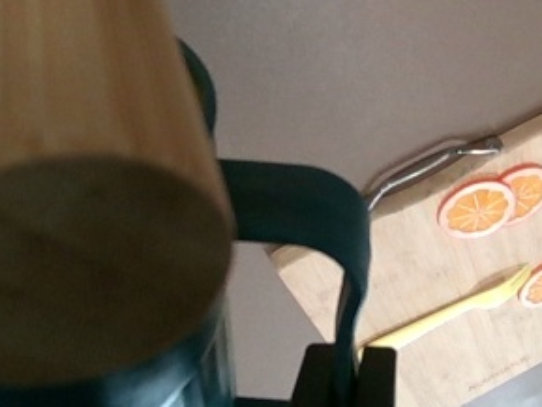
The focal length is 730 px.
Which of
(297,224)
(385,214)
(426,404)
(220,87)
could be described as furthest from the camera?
(426,404)

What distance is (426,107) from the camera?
1.497 ft

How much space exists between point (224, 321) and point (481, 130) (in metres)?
0.375

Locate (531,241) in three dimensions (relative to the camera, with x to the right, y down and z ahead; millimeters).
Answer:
(209, 31, 565)

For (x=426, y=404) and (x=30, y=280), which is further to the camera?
(x=426, y=404)

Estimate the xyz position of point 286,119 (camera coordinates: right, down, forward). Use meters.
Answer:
(0.010, -0.050, 0.433)

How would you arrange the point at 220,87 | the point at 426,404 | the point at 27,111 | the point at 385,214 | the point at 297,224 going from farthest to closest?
1. the point at 426,404
2. the point at 385,214
3. the point at 220,87
4. the point at 297,224
5. the point at 27,111

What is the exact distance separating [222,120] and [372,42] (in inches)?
3.82

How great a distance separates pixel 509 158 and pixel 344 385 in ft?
1.241

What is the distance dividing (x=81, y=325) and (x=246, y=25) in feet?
1.113

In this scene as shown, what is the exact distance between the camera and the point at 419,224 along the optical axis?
509 millimetres

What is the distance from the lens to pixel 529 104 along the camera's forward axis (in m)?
0.479

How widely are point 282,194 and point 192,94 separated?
60 mm

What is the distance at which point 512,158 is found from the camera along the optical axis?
1.603 ft

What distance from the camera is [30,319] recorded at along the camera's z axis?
0.058 metres

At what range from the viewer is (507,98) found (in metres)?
0.470

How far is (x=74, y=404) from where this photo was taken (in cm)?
11.6

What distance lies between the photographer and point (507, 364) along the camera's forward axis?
2.300ft

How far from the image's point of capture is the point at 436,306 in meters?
0.589

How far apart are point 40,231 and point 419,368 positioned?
63.4cm

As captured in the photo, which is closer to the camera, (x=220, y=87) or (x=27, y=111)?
(x=27, y=111)

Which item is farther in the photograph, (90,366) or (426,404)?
(426,404)

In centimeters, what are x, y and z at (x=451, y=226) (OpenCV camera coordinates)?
(13.0, 1.6, 51.5)
